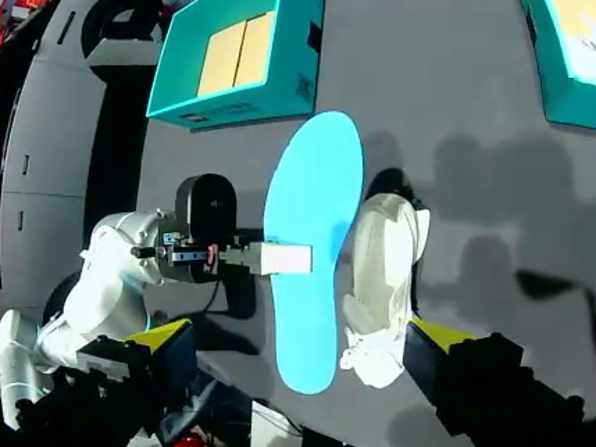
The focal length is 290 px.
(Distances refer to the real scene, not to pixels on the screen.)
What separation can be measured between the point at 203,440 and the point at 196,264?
74.35 inches

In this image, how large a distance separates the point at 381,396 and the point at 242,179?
1.628ft

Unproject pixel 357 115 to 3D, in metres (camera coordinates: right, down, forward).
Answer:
(0.100, -0.180, 0.463)

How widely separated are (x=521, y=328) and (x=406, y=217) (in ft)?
0.821

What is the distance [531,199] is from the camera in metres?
0.315

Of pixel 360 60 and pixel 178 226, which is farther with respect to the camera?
pixel 360 60

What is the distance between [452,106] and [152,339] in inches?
18.06

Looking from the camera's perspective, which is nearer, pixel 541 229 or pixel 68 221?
pixel 541 229

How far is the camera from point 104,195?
215.9cm

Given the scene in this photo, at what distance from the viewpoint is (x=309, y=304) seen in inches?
9.61

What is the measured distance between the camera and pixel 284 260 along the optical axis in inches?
9.36

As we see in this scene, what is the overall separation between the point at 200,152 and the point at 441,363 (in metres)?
0.701

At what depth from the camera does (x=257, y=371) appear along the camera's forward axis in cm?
57.7

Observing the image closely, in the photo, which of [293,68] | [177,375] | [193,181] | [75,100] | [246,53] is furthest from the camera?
[75,100]

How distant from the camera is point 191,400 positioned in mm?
1264

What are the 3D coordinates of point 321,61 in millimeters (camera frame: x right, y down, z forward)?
(45, -307, 498)

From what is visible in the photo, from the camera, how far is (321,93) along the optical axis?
1.638 feet

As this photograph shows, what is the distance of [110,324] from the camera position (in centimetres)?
30.0

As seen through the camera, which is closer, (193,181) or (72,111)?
(193,181)

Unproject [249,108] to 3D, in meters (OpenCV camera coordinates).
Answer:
(-0.090, -0.212, 0.512)

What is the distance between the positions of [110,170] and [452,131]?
2.611 metres

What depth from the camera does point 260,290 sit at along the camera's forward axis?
1.876 ft

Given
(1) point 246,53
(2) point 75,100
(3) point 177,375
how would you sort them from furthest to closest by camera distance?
(2) point 75,100
(1) point 246,53
(3) point 177,375
